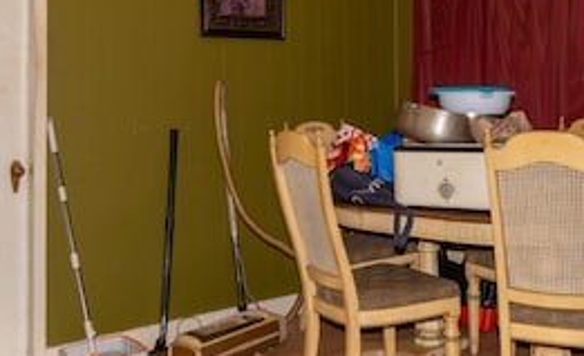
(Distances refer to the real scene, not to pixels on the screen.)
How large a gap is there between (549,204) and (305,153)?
34.7 inches

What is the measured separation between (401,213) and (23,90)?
73.5 inches

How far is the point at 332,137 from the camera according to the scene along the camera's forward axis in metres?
3.90

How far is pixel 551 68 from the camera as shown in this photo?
4.28 meters

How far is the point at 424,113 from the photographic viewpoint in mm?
3475

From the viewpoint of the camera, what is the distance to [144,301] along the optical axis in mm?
4209

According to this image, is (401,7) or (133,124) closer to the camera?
(133,124)

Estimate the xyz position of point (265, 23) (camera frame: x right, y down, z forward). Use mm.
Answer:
(-140, -827, 4699)

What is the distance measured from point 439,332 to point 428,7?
2.04 meters

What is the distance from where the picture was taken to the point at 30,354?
392 cm

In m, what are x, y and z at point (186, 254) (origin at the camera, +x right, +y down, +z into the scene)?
(-0.54, 0.40, 4.38)

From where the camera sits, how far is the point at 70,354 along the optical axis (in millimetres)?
3445

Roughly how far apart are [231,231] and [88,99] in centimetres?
101

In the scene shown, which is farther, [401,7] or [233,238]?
[401,7]

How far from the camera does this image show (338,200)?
3.54 m

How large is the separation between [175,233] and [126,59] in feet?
2.92

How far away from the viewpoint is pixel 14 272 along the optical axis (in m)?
3.92

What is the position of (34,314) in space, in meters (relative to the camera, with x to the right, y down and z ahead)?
(-1.18, 0.63, 3.88)

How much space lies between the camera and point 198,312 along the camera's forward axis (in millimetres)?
4419

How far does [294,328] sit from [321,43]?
1642mm
